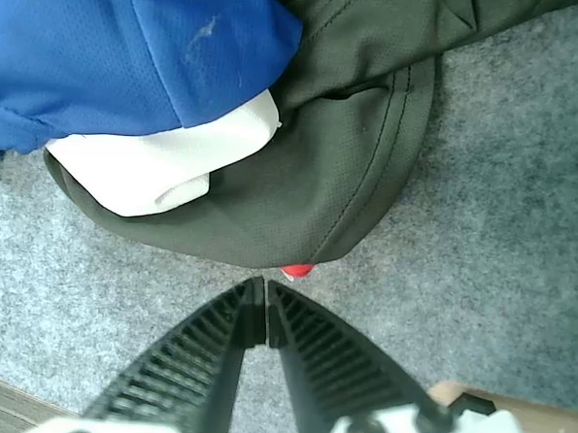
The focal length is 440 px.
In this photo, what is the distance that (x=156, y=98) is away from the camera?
14.2 centimetres

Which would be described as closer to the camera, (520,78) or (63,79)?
(63,79)

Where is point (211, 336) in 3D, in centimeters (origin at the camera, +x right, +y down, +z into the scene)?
(-1.8, 2.8, 10.4)

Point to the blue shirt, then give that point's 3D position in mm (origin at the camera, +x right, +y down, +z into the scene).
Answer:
(126, 50), at (-49, -50, 134)

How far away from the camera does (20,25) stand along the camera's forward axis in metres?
0.130

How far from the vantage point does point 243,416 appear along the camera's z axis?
23.7cm

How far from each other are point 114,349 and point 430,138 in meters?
0.209

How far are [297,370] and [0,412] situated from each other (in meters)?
1.460

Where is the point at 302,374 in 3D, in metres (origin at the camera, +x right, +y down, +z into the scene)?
(0.003, 0.033, 0.093)

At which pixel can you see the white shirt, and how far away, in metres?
(164, 162), 0.173 metres

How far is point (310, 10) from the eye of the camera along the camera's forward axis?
0.562 feet

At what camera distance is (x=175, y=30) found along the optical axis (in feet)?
0.444

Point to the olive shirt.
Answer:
(350, 176)

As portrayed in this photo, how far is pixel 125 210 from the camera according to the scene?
18.8cm

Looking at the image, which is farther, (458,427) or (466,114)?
(466,114)

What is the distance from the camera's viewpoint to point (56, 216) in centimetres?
26.2

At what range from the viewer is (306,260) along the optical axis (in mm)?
184

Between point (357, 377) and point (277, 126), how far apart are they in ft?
0.373

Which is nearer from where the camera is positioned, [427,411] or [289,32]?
[427,411]

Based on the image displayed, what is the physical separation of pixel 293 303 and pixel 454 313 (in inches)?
4.31
